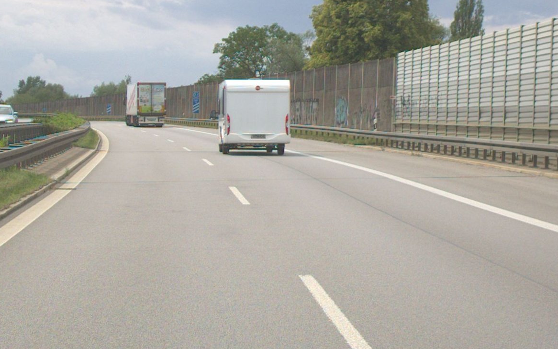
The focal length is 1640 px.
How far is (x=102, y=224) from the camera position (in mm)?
22311

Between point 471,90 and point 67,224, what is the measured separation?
134ft

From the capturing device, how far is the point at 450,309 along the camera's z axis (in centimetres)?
1324

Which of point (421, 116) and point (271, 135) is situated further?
point (421, 116)

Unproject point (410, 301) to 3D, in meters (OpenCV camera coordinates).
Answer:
(1.10, 1.05, 13.75)

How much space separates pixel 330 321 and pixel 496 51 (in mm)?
46075

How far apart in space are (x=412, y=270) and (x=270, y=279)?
183 centimetres

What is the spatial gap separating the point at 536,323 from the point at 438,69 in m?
57.3

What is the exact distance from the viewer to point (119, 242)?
19.4 metres

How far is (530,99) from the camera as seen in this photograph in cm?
5212

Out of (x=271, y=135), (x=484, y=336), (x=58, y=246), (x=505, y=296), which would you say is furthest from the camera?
(x=271, y=135)

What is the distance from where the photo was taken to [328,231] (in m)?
21.6

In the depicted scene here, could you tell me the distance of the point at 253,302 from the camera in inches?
532

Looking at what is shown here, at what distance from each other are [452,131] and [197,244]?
4711cm

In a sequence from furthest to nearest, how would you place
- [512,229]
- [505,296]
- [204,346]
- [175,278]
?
1. [512,229]
2. [175,278]
3. [505,296]
4. [204,346]

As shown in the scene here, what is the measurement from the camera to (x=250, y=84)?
5584 cm

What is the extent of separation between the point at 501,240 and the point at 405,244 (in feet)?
5.91

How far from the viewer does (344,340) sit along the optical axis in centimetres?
1132

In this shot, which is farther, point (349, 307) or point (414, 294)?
point (414, 294)

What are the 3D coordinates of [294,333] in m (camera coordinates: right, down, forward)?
(0.11, 1.11, 11.61)

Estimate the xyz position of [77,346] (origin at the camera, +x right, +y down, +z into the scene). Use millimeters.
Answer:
(-1331, 1127, 10812)

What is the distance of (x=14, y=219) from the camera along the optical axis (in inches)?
905

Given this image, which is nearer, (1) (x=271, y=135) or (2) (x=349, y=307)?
(2) (x=349, y=307)
